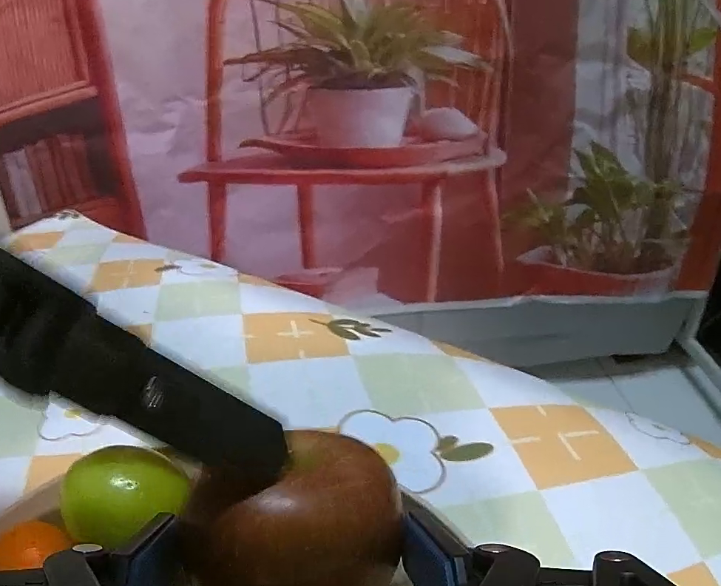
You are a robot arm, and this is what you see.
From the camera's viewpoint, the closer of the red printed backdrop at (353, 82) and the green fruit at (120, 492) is the green fruit.
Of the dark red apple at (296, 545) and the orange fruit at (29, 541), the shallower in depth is the dark red apple.
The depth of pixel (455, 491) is 21 centimeters.
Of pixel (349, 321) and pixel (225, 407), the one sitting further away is pixel (349, 321).
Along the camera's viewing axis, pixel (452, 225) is 83 centimeters out.
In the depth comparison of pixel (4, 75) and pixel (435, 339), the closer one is pixel (4, 75).
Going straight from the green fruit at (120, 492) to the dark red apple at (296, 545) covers 7 centimeters.
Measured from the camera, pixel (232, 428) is 11 centimeters away.
